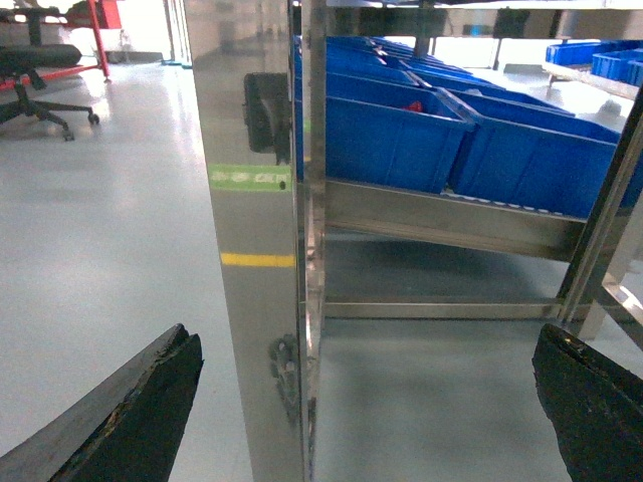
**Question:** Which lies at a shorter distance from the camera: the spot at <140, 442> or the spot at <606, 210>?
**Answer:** The spot at <140, 442>.

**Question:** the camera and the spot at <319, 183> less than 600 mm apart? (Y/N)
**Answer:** N.

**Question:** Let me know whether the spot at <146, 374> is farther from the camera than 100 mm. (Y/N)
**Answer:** N.

